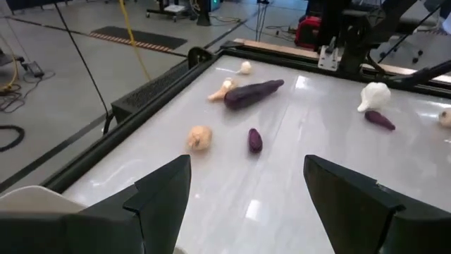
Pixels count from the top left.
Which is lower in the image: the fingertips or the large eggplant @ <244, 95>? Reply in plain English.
The fingertips are lower in the image.
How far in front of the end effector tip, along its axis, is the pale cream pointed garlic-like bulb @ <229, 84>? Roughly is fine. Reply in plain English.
Ignoring sideways offset, the pale cream pointed garlic-like bulb @ <229, 84> is ahead of the fingertips along the gripper's axis by 16 inches.
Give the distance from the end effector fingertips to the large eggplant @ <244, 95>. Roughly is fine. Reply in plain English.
The large eggplant @ <244, 95> is located 14 inches from the end effector's fingertips.
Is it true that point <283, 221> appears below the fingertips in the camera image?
Yes.
